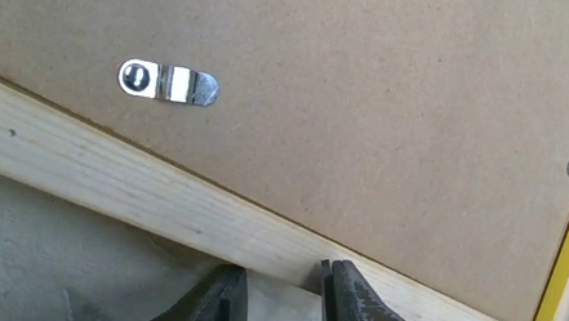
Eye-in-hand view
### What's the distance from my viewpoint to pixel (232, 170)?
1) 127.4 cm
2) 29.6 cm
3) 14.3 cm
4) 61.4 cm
3

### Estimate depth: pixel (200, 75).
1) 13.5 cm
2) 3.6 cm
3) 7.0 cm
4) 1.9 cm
1

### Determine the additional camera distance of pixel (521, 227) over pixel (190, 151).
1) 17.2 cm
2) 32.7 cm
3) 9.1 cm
3

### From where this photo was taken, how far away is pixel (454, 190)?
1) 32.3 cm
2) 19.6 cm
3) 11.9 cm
2

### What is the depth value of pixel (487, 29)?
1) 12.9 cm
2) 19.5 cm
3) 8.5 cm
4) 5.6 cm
2

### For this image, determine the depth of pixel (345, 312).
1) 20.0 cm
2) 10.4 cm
2

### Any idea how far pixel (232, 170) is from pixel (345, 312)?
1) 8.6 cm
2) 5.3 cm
2

